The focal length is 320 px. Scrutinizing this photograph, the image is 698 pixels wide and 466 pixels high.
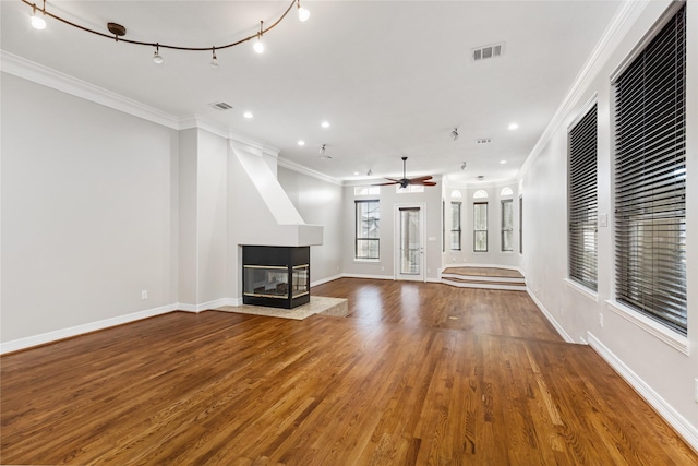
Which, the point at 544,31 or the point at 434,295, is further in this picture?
the point at 434,295

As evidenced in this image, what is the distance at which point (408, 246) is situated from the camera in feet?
30.9

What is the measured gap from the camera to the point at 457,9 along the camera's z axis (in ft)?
7.94

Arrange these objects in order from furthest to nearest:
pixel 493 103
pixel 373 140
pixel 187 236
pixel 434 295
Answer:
1. pixel 434 295
2. pixel 373 140
3. pixel 187 236
4. pixel 493 103

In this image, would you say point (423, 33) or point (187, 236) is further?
point (187, 236)

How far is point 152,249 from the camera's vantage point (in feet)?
15.0

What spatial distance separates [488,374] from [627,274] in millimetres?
1367

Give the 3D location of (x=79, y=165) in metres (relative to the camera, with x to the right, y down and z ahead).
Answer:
(-3.09, -0.77, 3.71)

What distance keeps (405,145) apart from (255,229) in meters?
3.13

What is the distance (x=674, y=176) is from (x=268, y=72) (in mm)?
3423

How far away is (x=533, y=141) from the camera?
5.80 m

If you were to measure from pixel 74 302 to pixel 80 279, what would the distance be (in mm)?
260

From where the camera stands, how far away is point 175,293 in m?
4.90

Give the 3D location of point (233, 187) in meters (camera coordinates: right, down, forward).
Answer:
(-1.91, -0.76, 5.39)

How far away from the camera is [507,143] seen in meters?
5.96

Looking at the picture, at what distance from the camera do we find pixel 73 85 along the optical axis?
363 centimetres

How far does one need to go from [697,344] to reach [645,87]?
1731mm

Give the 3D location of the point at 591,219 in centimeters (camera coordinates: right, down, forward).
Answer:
(253, -14, 338)

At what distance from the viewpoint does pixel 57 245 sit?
3.52 m

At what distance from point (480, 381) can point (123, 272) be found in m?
4.32

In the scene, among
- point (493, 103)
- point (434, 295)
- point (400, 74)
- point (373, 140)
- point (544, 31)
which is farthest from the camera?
point (434, 295)

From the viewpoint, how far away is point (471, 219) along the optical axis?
1083 cm
